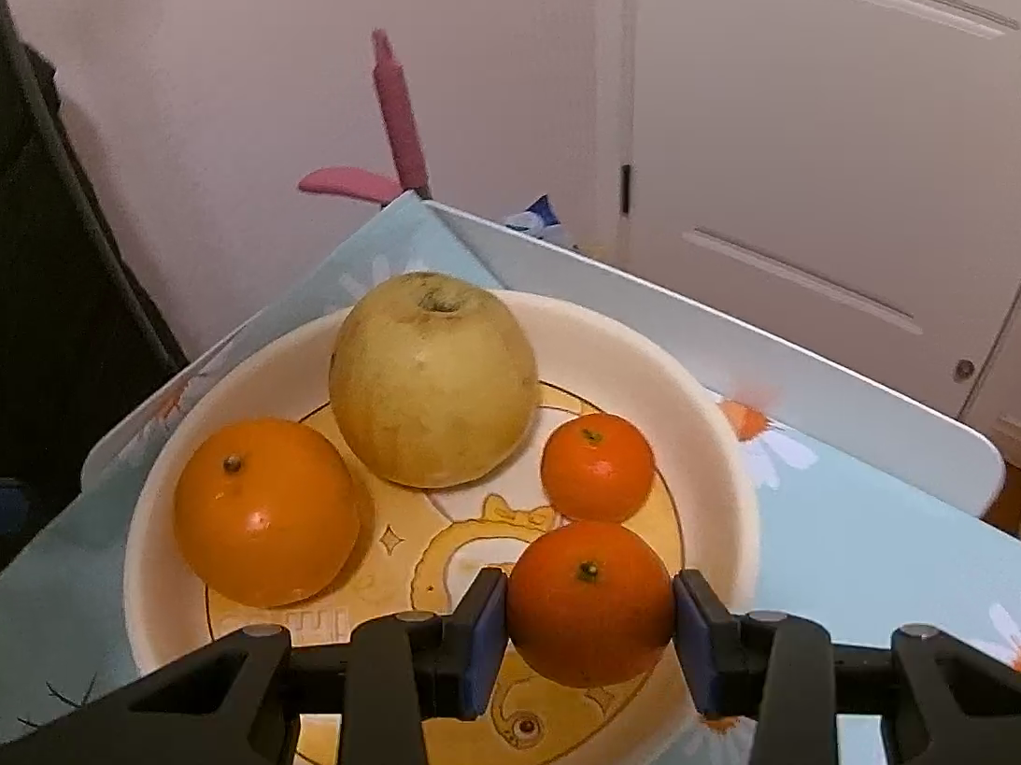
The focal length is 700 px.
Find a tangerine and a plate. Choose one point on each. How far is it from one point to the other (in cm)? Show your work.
Tangerine: pixel (599, 459), depth ≈ 21.7 cm
Plate: pixel (422, 547), depth ≈ 22.7 cm
Difference across the image ≈ 6.6 cm
Depth difference = 22.7 - 21.7 = 1.0 cm
Straight-line distance = sqrt(difference across the image^2 + depth difference^2) = sqrt(6.6^2 + 1.0^2) = 6.7 cm
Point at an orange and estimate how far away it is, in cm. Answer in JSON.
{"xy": [266, 517], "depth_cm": 18.3}
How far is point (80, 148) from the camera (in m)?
0.500
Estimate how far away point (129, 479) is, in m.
0.218
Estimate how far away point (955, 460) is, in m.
0.227
